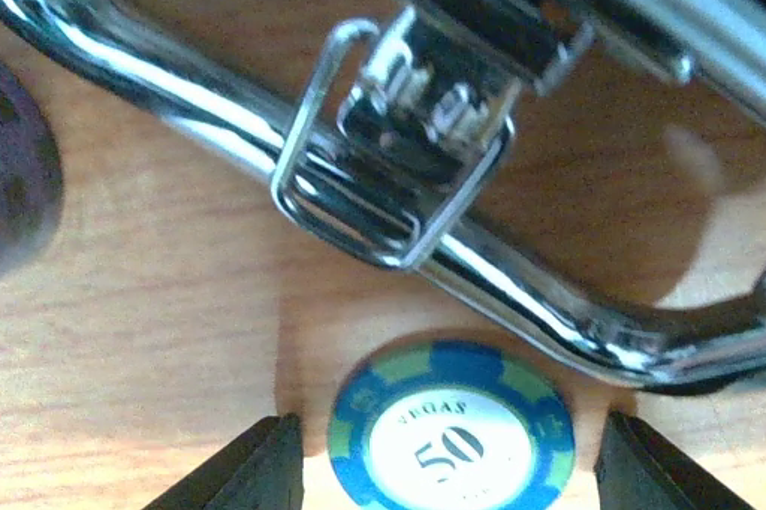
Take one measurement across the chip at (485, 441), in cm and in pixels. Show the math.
Physical span ≈ 3.9 cm
Opposite edges: (328, 441), (573, 441)
Span in pixels = 573 - 328 = 245 px
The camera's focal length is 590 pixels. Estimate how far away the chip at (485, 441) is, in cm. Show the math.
Depth = focal length · physical span / span in pixels = 590 · 3.9 / 245 = 9.4 cm
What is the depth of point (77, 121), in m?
0.078
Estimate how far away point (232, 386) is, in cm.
9.5
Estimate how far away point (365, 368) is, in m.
0.091
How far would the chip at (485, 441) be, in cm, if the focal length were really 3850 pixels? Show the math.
Depth = focal length · physical span / span in pixels = 3850 · 3.9 / 245 = 61.3 cm
